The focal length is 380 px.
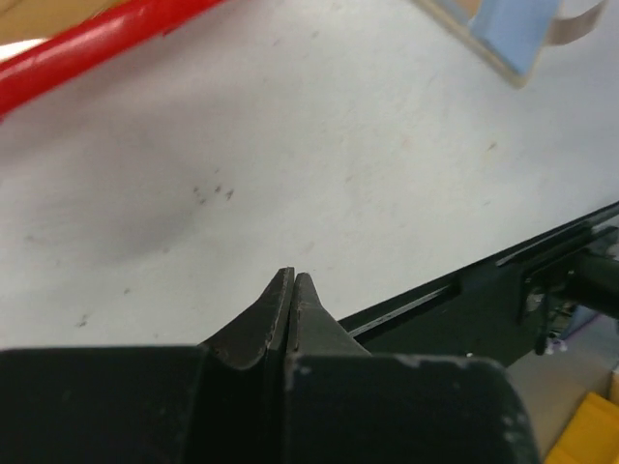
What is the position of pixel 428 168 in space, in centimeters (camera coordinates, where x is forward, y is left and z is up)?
(28.7, -9.2, 5.1)

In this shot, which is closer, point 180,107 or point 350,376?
point 350,376

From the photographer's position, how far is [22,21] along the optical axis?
14.7 cm

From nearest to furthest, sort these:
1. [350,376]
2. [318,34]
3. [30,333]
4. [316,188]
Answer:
[350,376]
[30,333]
[318,34]
[316,188]

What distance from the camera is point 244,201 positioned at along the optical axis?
220mm

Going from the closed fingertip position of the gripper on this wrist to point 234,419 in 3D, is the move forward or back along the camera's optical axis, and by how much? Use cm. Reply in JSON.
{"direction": "back", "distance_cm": 9.7}

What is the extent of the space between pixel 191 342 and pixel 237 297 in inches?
1.52

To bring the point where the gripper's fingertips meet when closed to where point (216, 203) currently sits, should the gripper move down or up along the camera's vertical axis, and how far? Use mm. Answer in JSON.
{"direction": "up", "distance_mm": 35}

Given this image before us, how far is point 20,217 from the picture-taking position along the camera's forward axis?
0.168 meters

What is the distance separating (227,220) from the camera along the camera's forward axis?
0.219 metres

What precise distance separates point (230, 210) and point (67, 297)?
0.093 meters

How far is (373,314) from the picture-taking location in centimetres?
30.8

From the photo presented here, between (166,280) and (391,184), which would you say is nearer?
(166,280)

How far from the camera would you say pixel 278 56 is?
20.5cm

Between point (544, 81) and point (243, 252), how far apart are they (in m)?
0.298

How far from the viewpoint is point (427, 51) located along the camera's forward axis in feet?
0.833

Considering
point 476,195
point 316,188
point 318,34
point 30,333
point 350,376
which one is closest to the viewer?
point 350,376

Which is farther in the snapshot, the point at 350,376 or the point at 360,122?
the point at 360,122

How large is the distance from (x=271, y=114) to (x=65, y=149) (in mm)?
103

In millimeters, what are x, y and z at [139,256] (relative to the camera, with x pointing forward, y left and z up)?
(200, 89, -11)

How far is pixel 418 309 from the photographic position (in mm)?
338

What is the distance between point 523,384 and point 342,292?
36.5cm

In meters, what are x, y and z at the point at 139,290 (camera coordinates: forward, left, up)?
(0.205, 0.091, -0.029)

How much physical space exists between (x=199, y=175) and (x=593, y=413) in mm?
736

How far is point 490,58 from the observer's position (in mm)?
285

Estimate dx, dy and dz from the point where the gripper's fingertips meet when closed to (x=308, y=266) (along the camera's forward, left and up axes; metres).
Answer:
(0.108, -0.005, -0.003)

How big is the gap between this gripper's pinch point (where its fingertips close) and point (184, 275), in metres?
0.093
